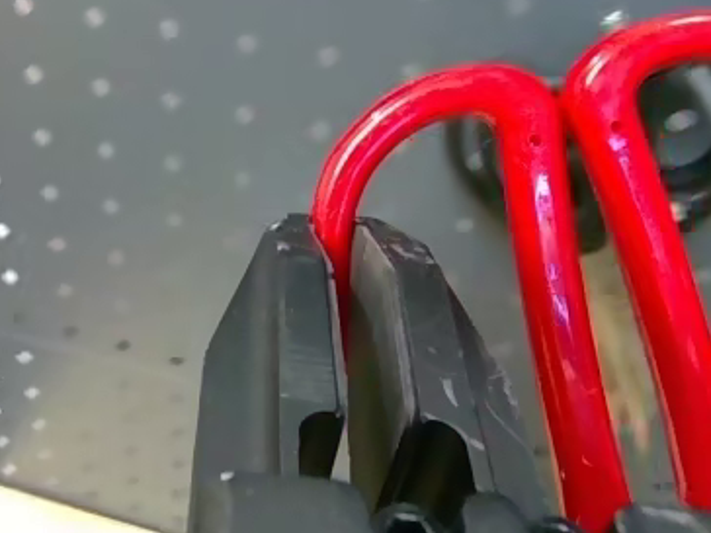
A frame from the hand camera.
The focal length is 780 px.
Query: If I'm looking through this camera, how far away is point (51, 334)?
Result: The distance from the camera to point (51, 334) is 23cm.
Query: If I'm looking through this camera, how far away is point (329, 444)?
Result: The distance from the camera to point (329, 444) is 8cm.
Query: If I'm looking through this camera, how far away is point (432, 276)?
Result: The distance from the camera to point (432, 276) is 10cm.
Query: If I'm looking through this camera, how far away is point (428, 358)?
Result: The distance from the camera to point (428, 358) is 9cm.
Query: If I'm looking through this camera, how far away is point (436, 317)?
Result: The distance from the camera to point (436, 317) is 10cm.
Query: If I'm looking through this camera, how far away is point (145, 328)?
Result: The distance from the camera to point (145, 328) is 22cm.
